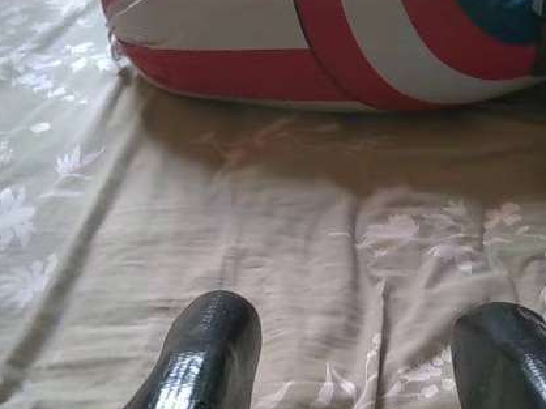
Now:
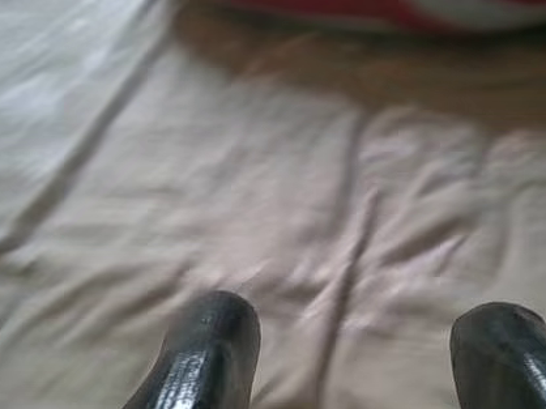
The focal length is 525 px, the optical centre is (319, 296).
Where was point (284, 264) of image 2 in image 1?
[306, 381]
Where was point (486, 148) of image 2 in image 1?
[482, 225]
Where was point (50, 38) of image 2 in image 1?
[12, 146]
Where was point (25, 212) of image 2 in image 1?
[13, 351]
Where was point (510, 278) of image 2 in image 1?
hidden
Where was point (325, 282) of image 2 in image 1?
[354, 396]
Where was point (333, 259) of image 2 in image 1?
[356, 368]
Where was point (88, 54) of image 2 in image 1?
[56, 160]
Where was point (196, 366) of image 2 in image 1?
on the gripper
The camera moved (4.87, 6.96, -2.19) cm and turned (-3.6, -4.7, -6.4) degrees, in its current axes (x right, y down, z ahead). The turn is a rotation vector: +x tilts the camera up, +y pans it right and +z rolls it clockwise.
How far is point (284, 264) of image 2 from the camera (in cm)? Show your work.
In image 1: (306, 381)
Lens distortion: small
With the camera's turn undone = (306, 381) rotated by (3.6, 4.7, 6.4) degrees = (341, 348)
Shift in y = 348 - 264 = 84 px
Pixels from centre = 348 - 296 = 52 px
Depth = (focal length * move down - pixels from centre * move ahead) / shift = (525 * 6.96 - 52 * (-2.19)) / 84 = (3654 - (-113.88)) / 84 = 3767.88 / 84 = 44.9 cm
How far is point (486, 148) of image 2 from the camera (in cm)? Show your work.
In image 1: (482, 225)
Lens distortion: small
With the camera's turn undone = (482, 225) rotated by (3.6, 4.7, 6.4) degrees = (542, 210)
Shift in y = 210 - 148 = 62 px
Pixels from centre = 210 - 296 = -86 px
Depth = (focal length * move down - pixels from centre * move ahead) / shift = (525 * 6.96 - (-86) * (-2.19)) / 62 = (3654 - 188.34) / 62 = 3465.66 / 62 = 55.9 cm
